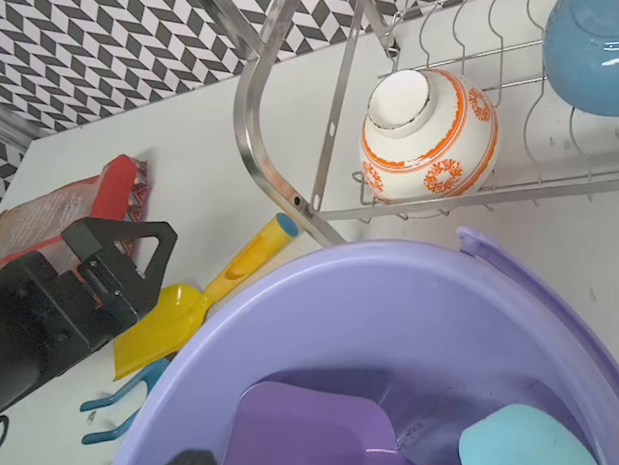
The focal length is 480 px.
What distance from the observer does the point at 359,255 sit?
0.658 ft

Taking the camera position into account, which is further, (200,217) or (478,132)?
(200,217)

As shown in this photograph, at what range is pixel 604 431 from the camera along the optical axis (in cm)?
12.8

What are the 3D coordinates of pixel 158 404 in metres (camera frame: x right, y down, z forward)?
(-0.060, 0.067, 0.231)

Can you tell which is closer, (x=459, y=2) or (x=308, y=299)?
(x=308, y=299)

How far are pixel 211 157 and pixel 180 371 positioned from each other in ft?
1.262

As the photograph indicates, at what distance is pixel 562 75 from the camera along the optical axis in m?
0.287

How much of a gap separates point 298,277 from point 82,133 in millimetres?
647

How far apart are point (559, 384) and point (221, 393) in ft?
0.504

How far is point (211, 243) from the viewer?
524 millimetres

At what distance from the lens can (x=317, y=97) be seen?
0.536m

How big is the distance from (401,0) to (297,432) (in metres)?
0.431

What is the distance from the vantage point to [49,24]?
25.48 inches

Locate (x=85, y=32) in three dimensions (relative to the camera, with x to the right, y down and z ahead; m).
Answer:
(-0.261, -0.230, 0.645)

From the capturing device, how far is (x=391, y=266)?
197mm

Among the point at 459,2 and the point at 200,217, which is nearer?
the point at 459,2

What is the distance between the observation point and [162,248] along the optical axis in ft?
1.243
